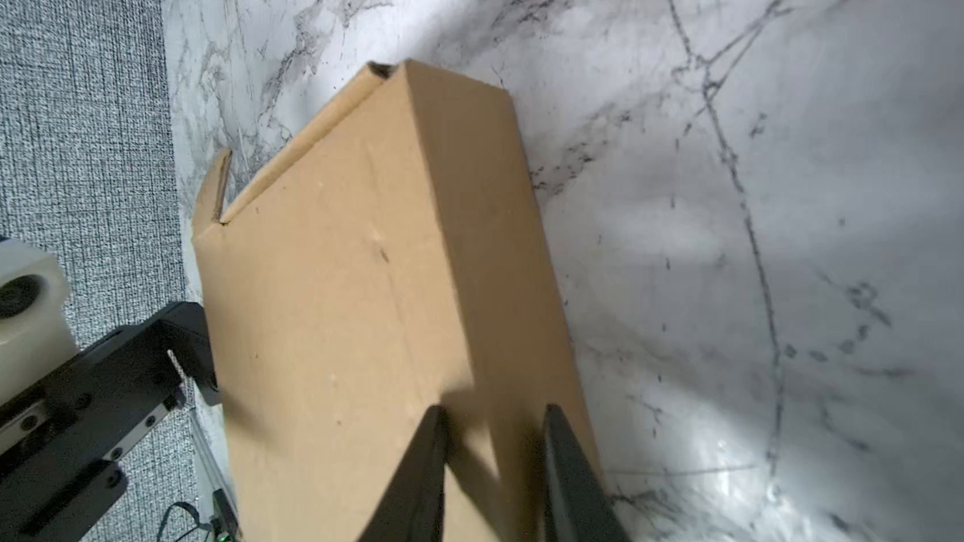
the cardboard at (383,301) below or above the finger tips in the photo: Above.
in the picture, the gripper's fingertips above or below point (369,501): Above.
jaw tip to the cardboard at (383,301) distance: 0.04 m.
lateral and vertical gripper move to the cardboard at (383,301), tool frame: 0.03 m to the left, then 0.02 m up.
